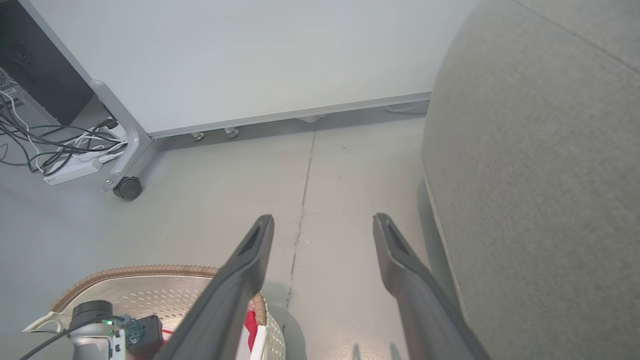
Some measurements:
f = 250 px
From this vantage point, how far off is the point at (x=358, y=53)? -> 496 millimeters.
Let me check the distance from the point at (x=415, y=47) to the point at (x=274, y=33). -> 278 millimeters.
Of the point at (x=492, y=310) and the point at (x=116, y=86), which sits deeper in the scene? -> The point at (x=116, y=86).
